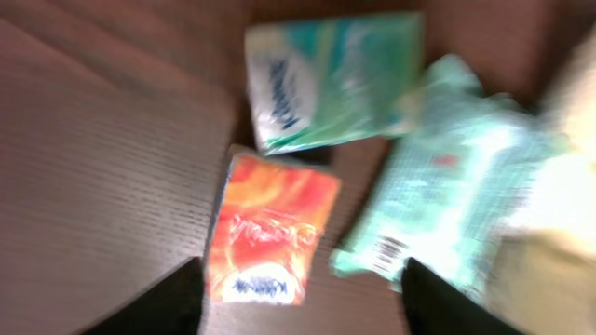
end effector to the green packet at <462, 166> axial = 6.0 cm
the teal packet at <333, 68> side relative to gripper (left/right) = right
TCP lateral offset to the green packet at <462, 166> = 7.9 cm right
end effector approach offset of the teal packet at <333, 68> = 6.1 cm
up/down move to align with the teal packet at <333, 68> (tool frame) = 5.4 cm up
